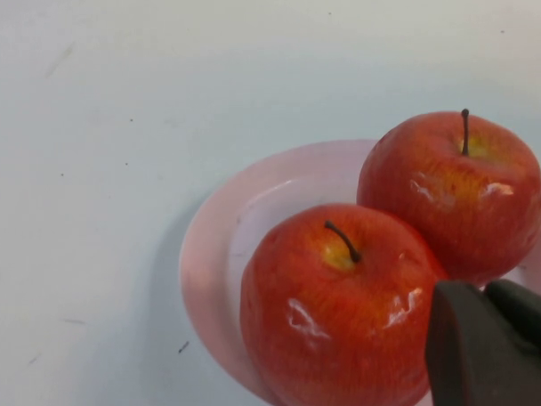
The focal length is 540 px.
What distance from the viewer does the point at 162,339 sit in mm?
251

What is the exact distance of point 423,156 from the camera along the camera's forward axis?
220 mm

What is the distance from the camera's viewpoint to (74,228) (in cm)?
31.0

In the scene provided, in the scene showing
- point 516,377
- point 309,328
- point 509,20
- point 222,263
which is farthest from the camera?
point 509,20

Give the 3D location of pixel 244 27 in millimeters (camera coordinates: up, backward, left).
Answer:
(161, -495, 24)

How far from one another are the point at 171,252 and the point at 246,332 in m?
0.106

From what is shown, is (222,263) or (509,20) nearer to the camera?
(222,263)

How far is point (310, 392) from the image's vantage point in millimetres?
175

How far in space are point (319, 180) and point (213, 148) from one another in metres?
0.081

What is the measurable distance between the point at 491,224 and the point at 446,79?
231 mm

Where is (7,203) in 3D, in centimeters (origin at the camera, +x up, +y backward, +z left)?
(0.0, -32.9, 16.0)

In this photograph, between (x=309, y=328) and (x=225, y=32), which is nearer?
(x=309, y=328)

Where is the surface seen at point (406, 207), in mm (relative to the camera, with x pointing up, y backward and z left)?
(-2, -218, -55)

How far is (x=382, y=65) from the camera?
1.415 ft

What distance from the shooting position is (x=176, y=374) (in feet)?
0.777

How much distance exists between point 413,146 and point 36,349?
19.4 centimetres

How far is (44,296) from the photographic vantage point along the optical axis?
0.900 ft

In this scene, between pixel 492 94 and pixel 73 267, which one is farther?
pixel 492 94

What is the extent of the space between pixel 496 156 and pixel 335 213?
7.5 cm

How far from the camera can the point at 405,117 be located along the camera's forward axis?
375mm

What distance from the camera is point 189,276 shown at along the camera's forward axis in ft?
0.847

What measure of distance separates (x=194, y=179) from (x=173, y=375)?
13.5 cm

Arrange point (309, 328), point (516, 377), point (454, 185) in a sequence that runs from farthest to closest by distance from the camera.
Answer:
point (454, 185) → point (309, 328) → point (516, 377)
